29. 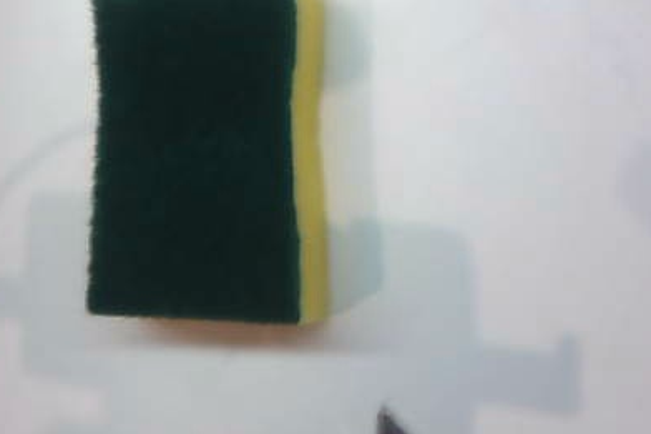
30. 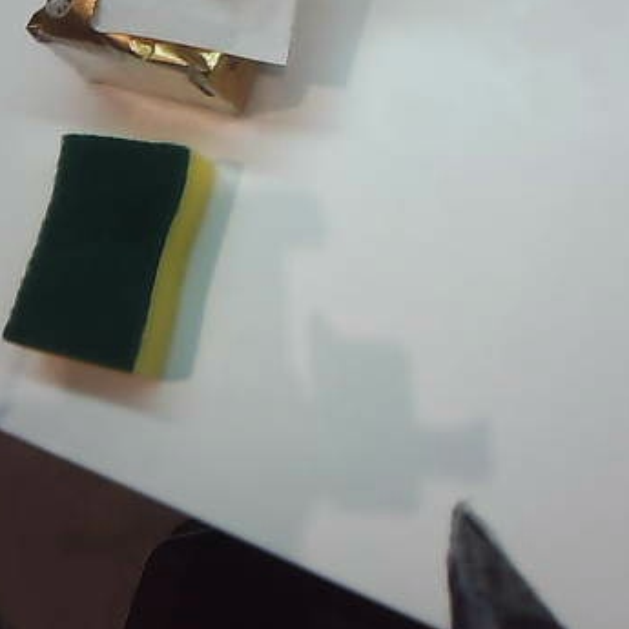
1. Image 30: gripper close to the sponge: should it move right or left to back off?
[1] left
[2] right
2
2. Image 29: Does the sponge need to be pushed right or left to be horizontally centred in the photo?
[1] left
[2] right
2
